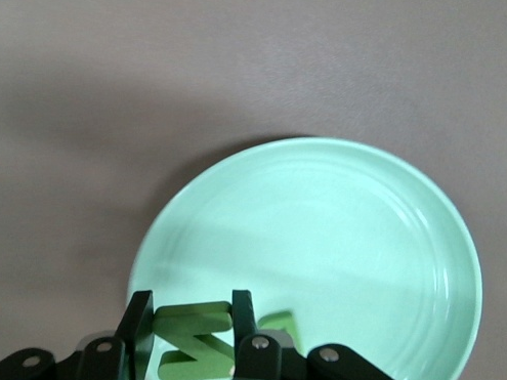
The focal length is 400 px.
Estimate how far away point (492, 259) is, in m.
0.244
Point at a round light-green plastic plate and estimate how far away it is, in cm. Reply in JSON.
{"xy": [341, 238], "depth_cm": 23.7}
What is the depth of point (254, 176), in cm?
22.7
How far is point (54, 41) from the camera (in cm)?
22.1
